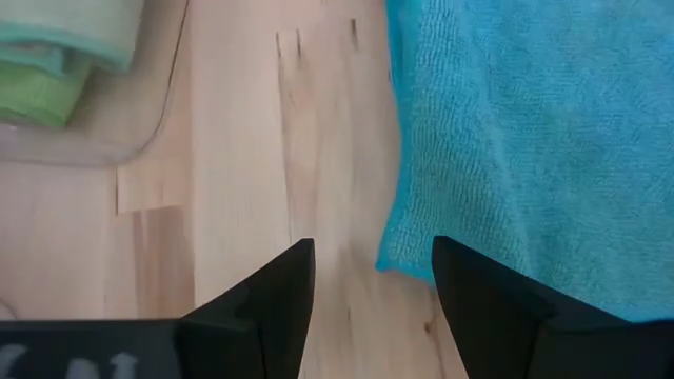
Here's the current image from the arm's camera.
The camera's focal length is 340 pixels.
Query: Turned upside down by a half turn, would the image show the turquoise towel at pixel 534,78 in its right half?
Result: no
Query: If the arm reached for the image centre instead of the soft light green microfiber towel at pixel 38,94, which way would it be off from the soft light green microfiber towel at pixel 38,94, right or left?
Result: right
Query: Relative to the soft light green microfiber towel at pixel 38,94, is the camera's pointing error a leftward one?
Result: no
